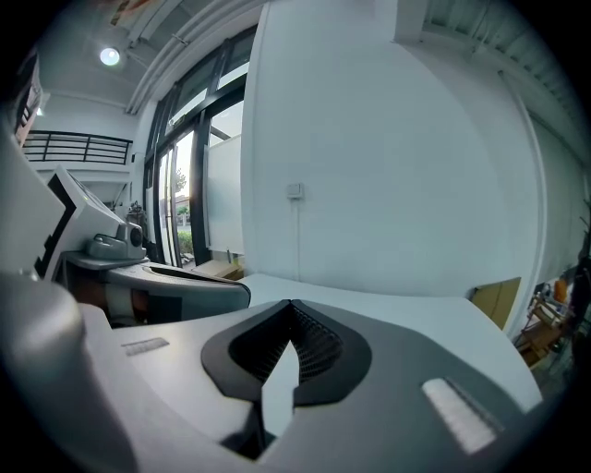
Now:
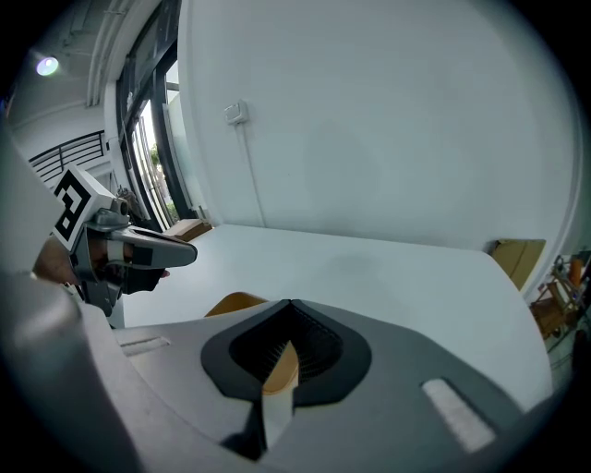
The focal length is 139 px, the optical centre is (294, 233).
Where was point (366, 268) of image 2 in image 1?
[388, 313]
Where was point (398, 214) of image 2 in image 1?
[402, 278]
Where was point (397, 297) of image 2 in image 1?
[410, 327]
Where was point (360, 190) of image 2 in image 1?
[378, 262]
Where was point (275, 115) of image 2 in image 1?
[326, 202]
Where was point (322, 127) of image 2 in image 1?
[358, 217]
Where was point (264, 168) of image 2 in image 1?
[310, 237]
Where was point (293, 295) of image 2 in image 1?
hidden
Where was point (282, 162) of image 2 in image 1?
[325, 236]
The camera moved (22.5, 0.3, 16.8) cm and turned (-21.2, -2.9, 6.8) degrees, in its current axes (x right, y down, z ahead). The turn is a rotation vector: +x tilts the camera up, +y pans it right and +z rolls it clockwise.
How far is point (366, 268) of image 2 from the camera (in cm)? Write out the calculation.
Match in image 1: (388, 313)
Lens distortion: too large to triangulate
Depth ~ 30.4 cm
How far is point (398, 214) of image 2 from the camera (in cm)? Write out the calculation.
Match in image 1: (402, 278)
Lens distortion: too large to triangulate
Depth ~ 41.3 cm
